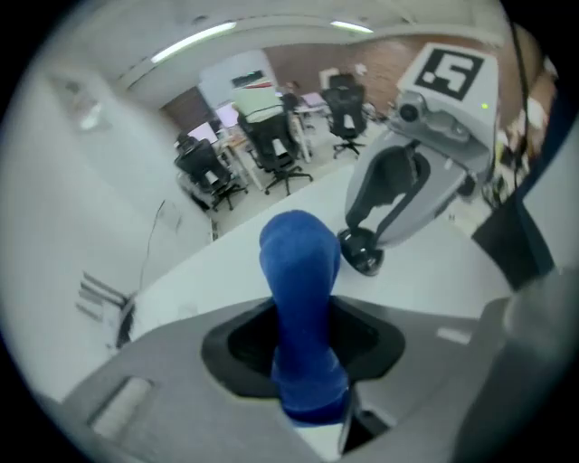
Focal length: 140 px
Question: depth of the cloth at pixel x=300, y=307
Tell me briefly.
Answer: The estimated depth of the cloth at pixel x=300, y=307 from the camera is 0.089 metres.

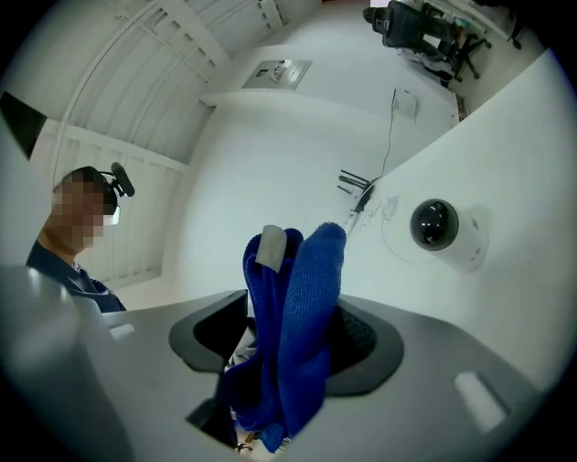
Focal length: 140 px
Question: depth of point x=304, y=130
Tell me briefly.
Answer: The estimated depth of point x=304, y=130 from the camera is 1.047 metres.

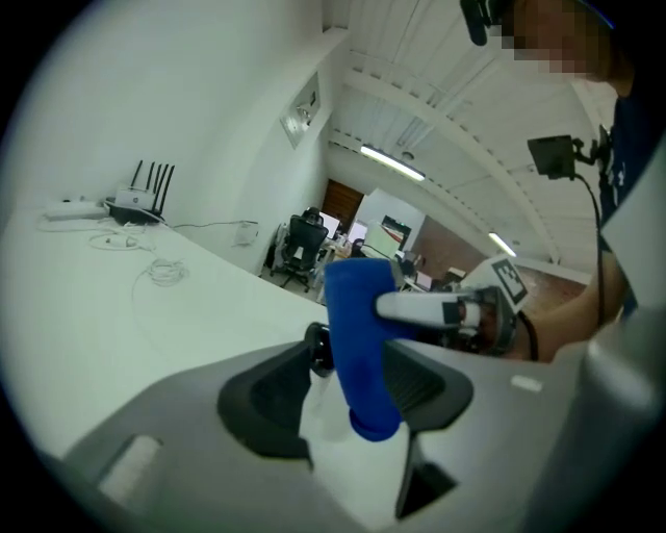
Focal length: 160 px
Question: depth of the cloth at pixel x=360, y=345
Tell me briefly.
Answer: The estimated depth of the cloth at pixel x=360, y=345 from the camera is 0.122 metres.

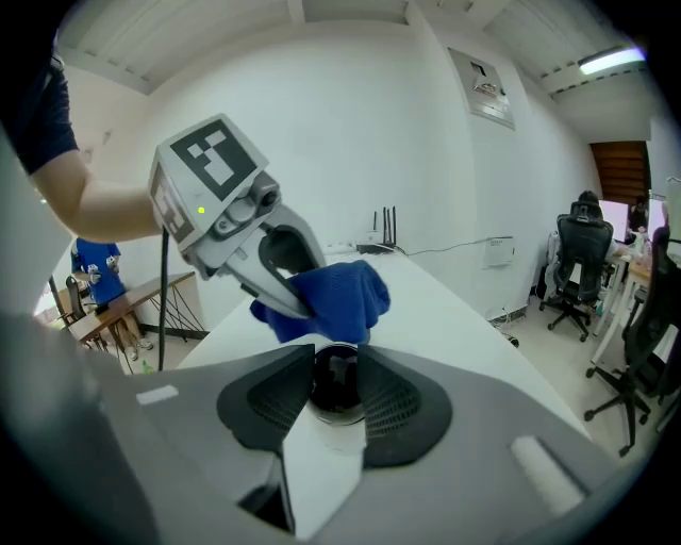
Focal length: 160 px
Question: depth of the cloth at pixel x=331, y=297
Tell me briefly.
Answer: The estimated depth of the cloth at pixel x=331, y=297 from the camera is 0.136 metres.

